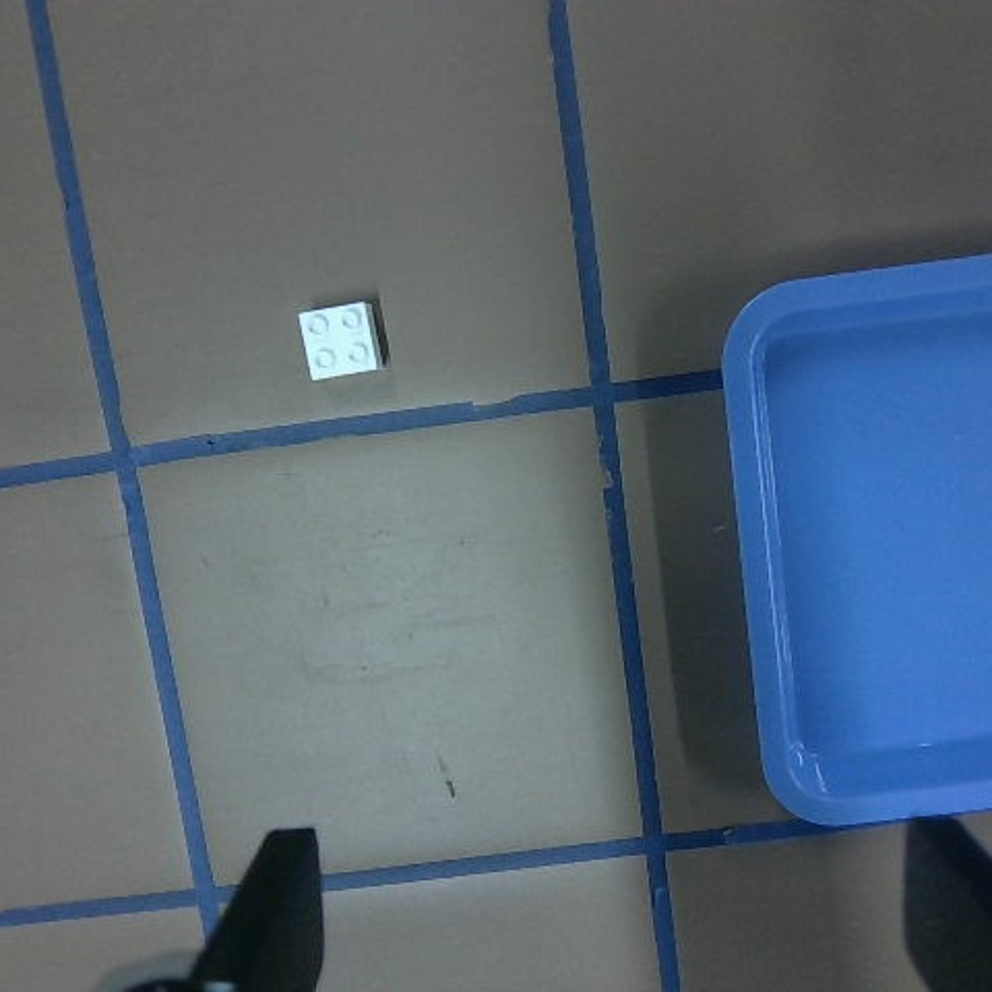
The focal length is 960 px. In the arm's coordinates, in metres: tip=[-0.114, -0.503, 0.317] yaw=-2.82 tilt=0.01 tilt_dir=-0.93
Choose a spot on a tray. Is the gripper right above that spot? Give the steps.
Tray: pixel (959, 432)
Spot straight below the gripper: (562, 547)
Error right in the picture ≈ 0.196 m
Error up in the picture ≈ 0.053 m
Picture right, in the arm's axes = (cos(yaw), sin(yaw)) = (cos(-2.82), sin(-2.82)) = (-0.949, -0.316)
Picture up, in the arm's axes = (-sin(yaw), cos(yaw)) = (0.316, -0.949)
Move = error right × picture right + error up × picture up = 0.196 × (-0.949, -0.316) + 0.053 × (0.316, -0.949) = (-0.169, -0.112) m
Target = tip + move = (-0.114, -0.503) + (-0.169, -0.112) = (-0.283, -0.615) m
Distance to move = √((-0.169)² + (-0.112)²) = 0.203 m
Lined up (within 0.02 m)? 0.203 ≥ 0.02, so no
